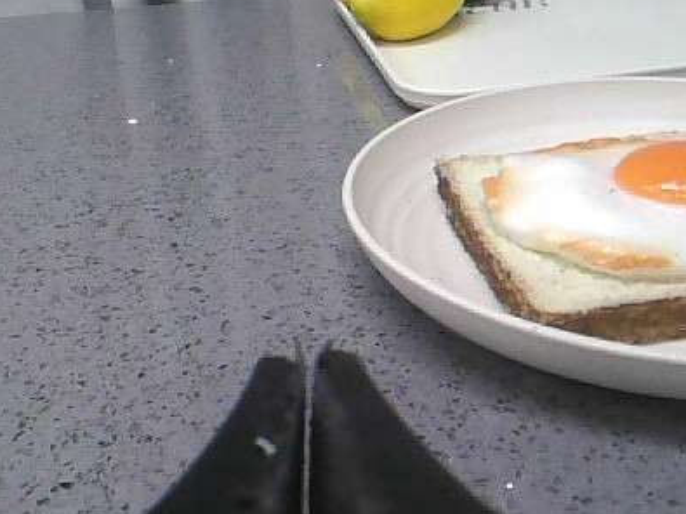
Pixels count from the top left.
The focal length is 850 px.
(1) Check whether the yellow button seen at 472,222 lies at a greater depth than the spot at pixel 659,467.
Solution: I can't see the yellow button here.
(2) Which of the spot at pixel 290,369 and the sandwich seen at 648,233 is the camera farther from?
Solution: The sandwich seen at 648,233
(3) If you measured straight from the spot at pixel 549,487 to the spot at pixel 594,285 with a ruler, what would you get?
Solution: 65 mm
